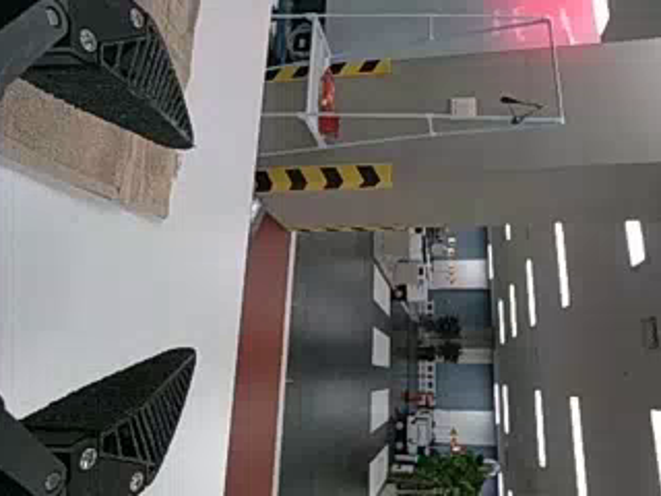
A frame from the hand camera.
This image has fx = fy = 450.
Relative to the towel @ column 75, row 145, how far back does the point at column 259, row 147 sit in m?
2.07 m

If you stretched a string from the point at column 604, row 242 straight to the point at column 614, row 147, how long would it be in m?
2.90 m

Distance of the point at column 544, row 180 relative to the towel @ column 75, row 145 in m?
2.19 m

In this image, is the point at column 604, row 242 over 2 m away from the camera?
yes

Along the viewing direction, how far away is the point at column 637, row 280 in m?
3.62 m

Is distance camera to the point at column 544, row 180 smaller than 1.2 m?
no

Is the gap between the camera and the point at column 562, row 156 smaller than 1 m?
no

